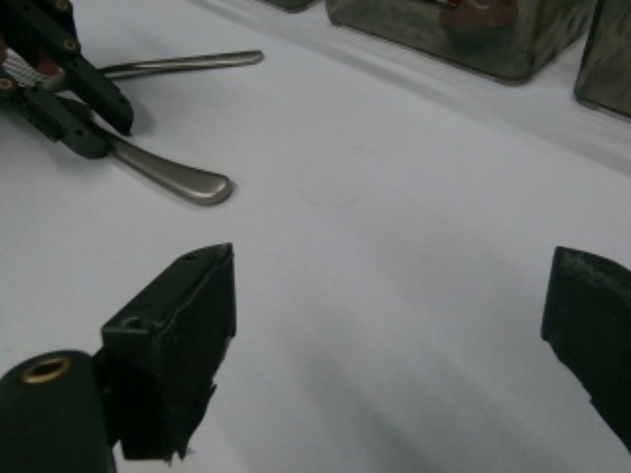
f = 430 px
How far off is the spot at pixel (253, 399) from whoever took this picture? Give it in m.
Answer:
Its depth is about 0.137 m.
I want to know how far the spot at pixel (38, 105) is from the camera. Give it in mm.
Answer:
220 mm or so.
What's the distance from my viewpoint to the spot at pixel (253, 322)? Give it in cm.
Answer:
Approximately 15.5 cm.
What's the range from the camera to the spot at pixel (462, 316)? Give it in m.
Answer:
I'd say 0.136 m.
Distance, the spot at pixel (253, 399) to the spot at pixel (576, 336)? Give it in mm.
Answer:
approx 96 mm
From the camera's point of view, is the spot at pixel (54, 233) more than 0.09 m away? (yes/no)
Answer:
Yes.
